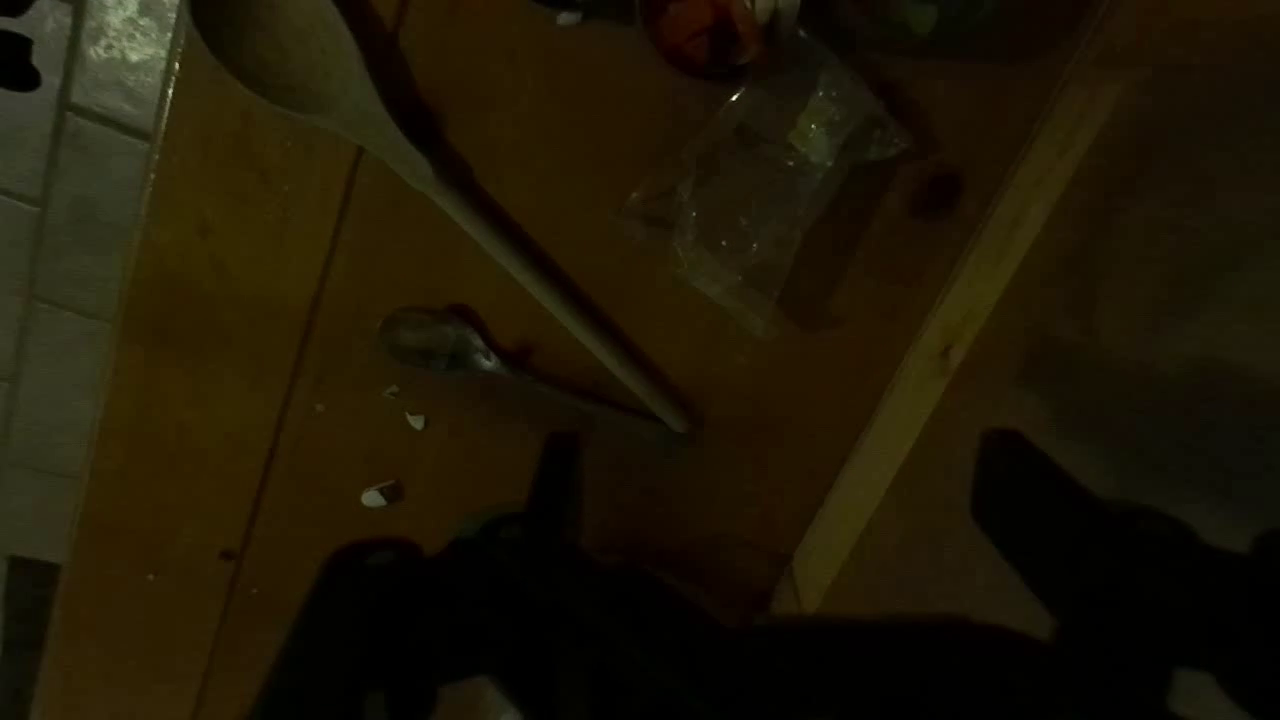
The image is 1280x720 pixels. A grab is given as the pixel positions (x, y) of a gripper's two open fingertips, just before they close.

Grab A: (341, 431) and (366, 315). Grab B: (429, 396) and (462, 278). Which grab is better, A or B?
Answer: B

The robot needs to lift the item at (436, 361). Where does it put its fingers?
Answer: [[435, 385], [457, 291]]

